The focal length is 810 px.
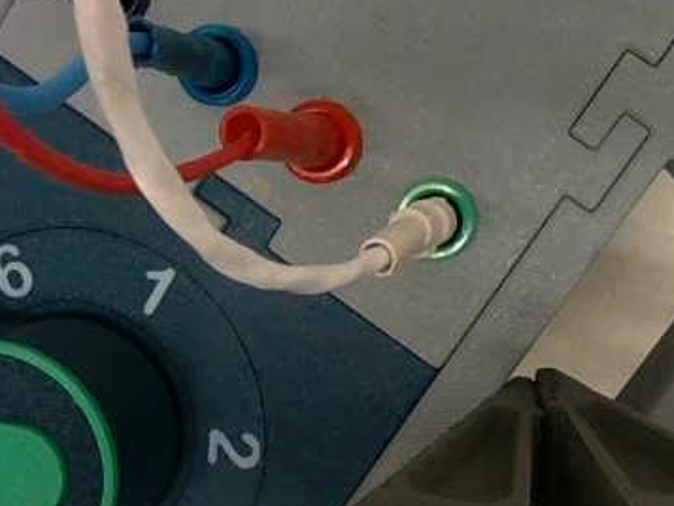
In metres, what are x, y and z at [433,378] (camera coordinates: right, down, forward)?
(0.017, 0.022, 0.138)

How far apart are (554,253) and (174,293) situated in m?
0.068

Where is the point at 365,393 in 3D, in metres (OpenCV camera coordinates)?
(0.006, 0.025, 0.142)

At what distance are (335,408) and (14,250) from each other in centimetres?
6.6

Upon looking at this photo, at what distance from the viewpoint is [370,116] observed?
135 mm

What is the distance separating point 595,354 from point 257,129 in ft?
0.451

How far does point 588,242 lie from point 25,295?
0.337 feet

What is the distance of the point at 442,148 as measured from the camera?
0.132 metres

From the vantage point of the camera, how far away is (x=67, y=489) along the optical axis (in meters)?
0.138

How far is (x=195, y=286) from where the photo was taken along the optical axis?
15.0 centimetres

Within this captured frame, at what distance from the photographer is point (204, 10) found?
0.467ft

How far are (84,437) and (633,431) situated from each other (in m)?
0.086

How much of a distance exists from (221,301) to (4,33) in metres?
0.061

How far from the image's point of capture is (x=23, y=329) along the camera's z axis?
0.149 m

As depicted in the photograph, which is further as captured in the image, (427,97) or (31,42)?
(31,42)

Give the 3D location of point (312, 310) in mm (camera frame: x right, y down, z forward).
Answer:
(-3, 10, 143)

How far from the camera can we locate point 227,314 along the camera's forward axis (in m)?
0.149

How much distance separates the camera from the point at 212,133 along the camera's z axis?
0.145m

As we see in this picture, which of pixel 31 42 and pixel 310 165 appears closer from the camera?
pixel 310 165

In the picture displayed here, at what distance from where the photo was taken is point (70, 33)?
150 mm

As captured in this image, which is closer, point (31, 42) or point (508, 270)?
point (508, 270)
